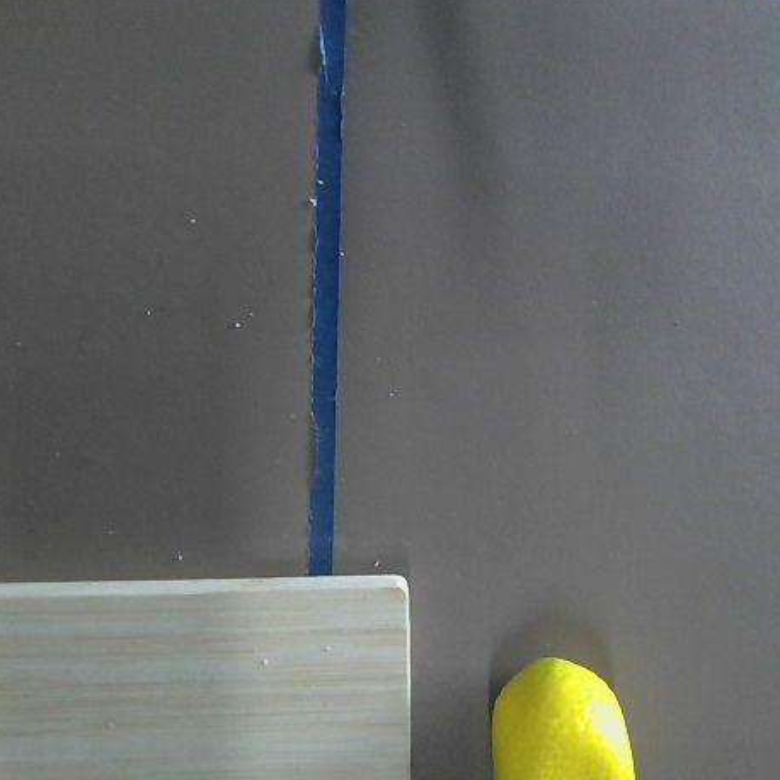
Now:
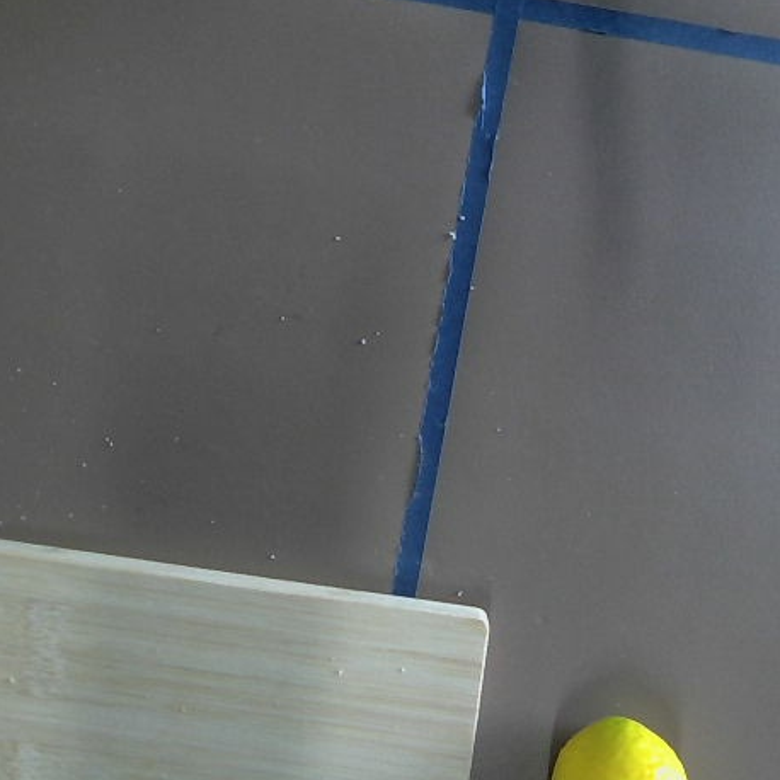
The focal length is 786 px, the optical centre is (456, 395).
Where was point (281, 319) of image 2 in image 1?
[147, 313]
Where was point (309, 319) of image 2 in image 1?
[176, 309]
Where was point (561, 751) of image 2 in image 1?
[496, 701]
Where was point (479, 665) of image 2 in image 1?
[404, 631]
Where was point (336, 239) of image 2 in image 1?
[190, 221]
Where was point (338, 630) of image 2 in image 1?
[256, 621]
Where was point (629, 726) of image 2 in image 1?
[557, 666]
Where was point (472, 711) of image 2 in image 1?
[403, 676]
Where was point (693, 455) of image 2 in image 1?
[588, 391]
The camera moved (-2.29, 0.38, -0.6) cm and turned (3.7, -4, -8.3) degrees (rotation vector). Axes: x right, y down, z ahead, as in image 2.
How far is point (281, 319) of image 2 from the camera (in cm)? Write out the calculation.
Match in image 1: (147, 313)
Lens distortion: small
Without the rotation = (147, 313) rotated by (-3.7, 4, 8.3) degrees = (221, 327)
Shift in x = 221 − 281 = -60 px
Pixels from centre = 221 − 456 = -235 px
Depth = (focal length × move right − pixels from centre × move ahead) / shift = (786 × (-2.29) − (-235) × (-0.6)) / (-60) = (-1799.94 − 141) / (-60) = -1940.94 / (-60) = 32.3 cm
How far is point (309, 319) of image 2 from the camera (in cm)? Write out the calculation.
Match in image 1: (176, 309)
Lens distortion: small
Without the rotation = (176, 309) rotated by (-3.7, 4, 8.3) degrees = (249, 327)
Shift in x = 249 − 309 = -60 px
Pixels from centre = 249 − 456 = -207 px
Depth = (focal length × move right − pixels from centre × move ahead) / shift = (786 × (-2.29) − (-207) × (-0.6)) / (-60) = (-1799.94 − 124.2) / (-60) = -1924.14 / (-60) = 32.1 cm
